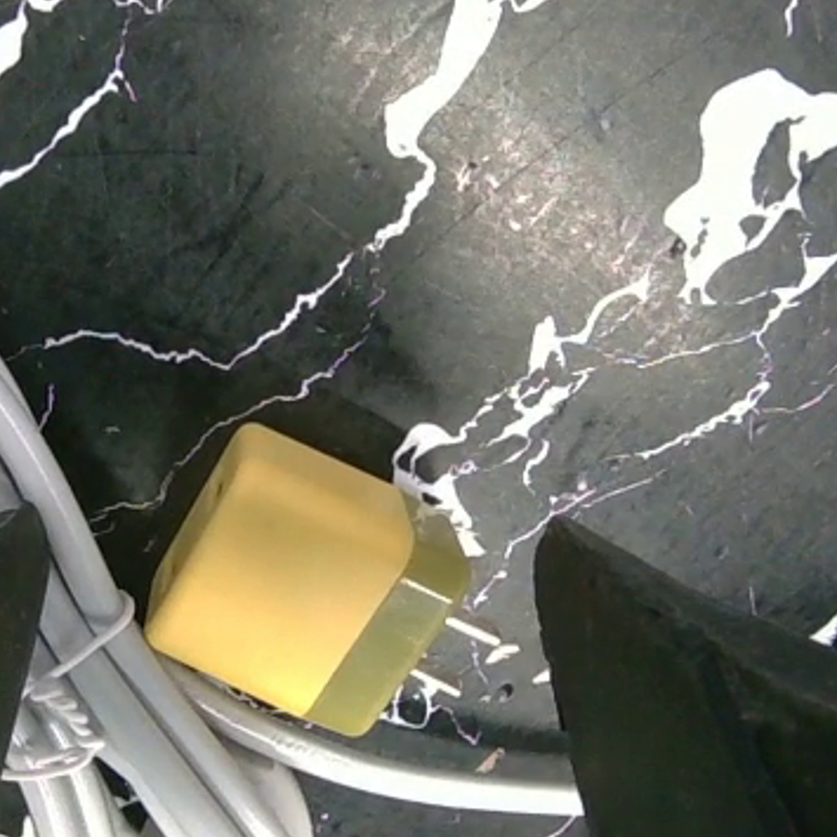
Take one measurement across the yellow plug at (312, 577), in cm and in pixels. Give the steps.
True size: about 4.2 cm
Opposite edges: (255, 693), (364, 474)
Size in pixels = sqrt((364 - 255)^2 + (693 - 474)^2) = 245 px
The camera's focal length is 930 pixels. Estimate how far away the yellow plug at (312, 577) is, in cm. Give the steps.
Depth = focal length * true size / size in pixels = 930 * 4.2 / 245 = 15.9 cm
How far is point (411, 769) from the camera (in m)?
0.188
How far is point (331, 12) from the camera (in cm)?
14.6
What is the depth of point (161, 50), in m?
0.146
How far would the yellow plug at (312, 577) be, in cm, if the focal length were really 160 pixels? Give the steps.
Depth = focal length * true size / size in pixels = 160 * 4.2 / 245 = 2.7 cm
